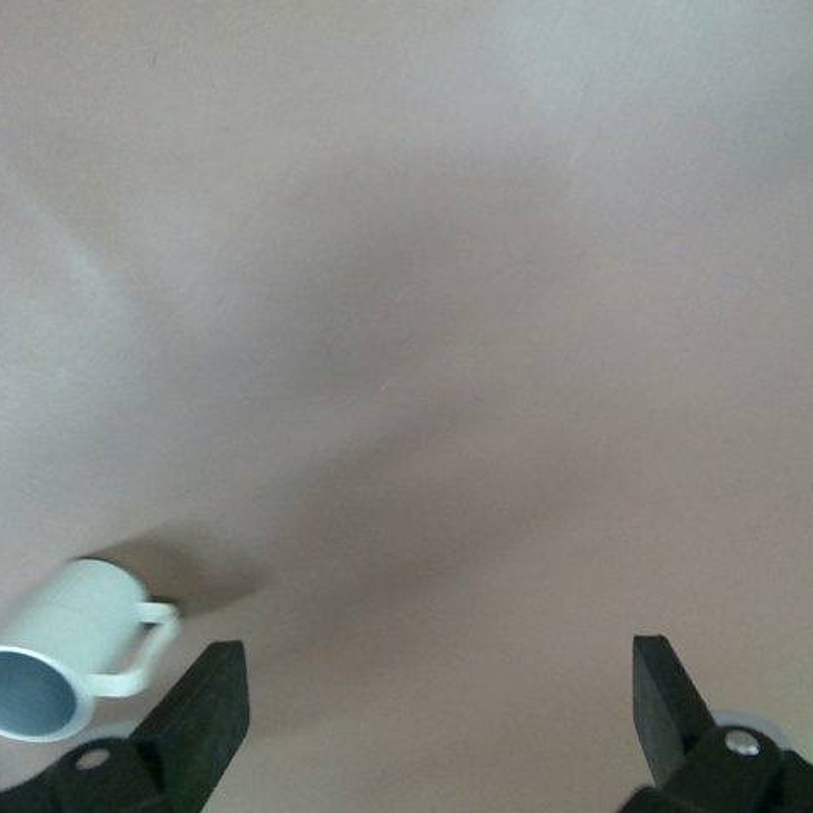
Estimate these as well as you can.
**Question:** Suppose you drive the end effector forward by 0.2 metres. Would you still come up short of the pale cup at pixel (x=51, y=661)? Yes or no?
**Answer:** Yes.

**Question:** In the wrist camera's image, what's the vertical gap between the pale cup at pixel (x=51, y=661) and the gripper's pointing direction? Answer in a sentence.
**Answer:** From the hand camera's perspective, the pale cup at pixel (x=51, y=661) is offset from the gripper centerline by 0.128 metres down.

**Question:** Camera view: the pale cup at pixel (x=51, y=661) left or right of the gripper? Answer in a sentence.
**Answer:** Relative to my fingers, the pale cup at pixel (x=51, y=661) is on my left.

